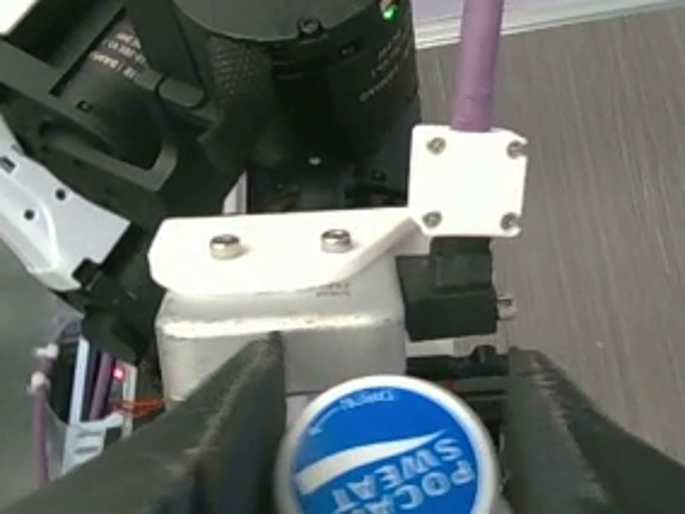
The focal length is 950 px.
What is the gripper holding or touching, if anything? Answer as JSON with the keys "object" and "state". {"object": "bottle with a blue and white Pocari Sweat cap", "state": "between the gripper's fingers, apparently held"}
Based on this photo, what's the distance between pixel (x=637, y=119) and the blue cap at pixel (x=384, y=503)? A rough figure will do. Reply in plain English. Straight line: 580 mm.
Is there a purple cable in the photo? Yes, a purple cable runs up from the white bracket.
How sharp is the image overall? Somewhat soft and low-resolution
